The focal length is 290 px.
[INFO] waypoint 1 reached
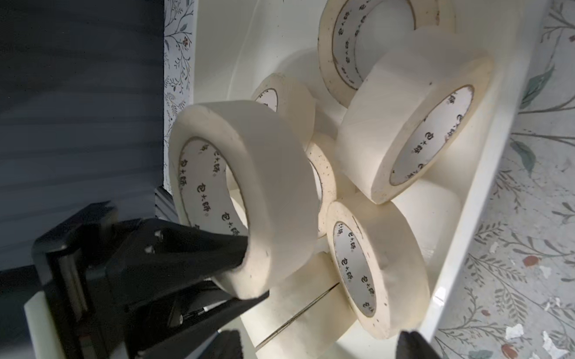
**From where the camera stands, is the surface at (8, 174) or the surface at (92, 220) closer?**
surface at (92, 220)

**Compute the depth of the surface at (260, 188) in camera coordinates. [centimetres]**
15.1

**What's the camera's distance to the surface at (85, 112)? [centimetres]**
59.7

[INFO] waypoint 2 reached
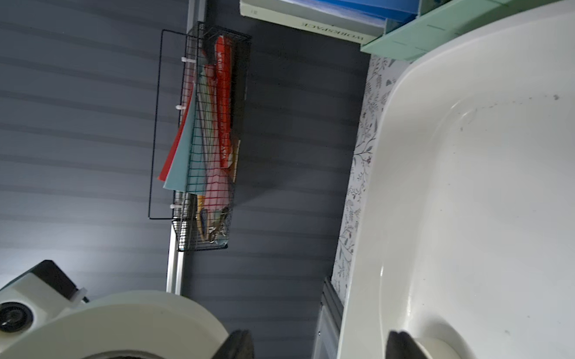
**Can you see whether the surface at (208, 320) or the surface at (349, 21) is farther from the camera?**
surface at (349, 21)

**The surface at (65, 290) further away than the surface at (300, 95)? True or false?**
false

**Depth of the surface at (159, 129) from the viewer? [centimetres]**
65.3

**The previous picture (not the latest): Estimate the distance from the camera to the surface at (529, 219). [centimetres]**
20.7

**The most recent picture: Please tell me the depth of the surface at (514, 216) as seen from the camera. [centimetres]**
24.9

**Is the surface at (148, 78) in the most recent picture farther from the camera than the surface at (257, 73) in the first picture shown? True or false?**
true

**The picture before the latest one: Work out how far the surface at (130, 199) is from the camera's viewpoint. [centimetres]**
70.1

